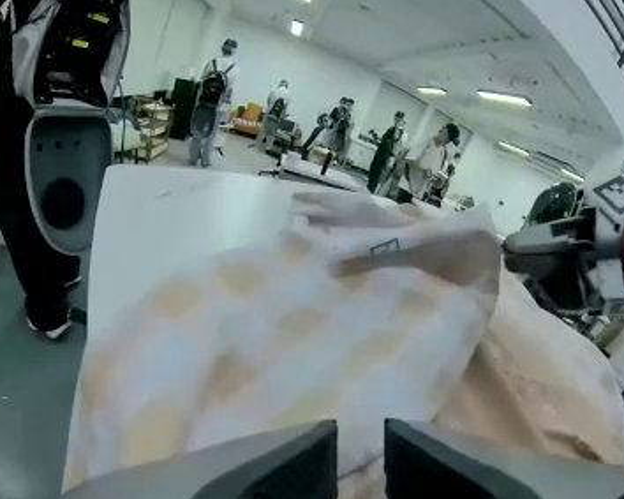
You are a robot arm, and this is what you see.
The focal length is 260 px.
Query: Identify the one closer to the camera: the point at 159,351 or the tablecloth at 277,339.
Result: The point at 159,351
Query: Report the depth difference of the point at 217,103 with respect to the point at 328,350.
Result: 136.2in
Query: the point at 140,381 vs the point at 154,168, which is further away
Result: The point at 154,168
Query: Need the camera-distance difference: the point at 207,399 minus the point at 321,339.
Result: -2.4in
